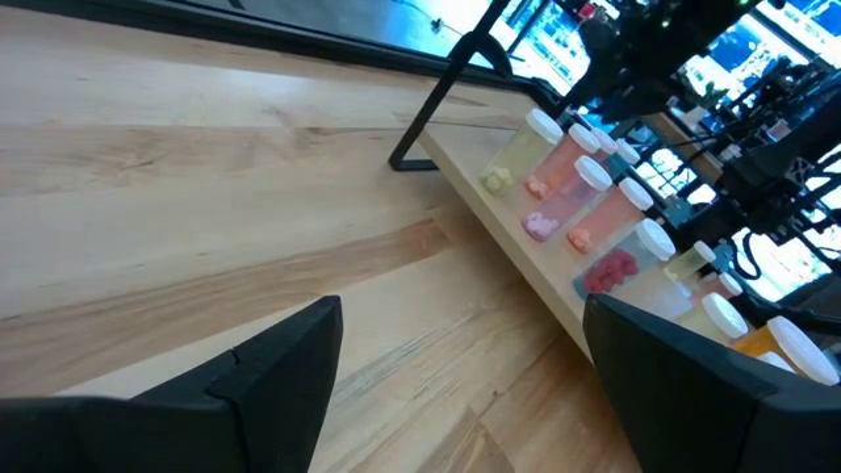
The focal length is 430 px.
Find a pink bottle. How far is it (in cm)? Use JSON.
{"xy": [576, 191], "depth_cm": 27.6}
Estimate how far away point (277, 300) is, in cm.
20.8
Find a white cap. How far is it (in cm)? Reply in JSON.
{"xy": [652, 235], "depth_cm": 25.2}
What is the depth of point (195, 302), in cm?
18.5
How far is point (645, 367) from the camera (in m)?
0.081
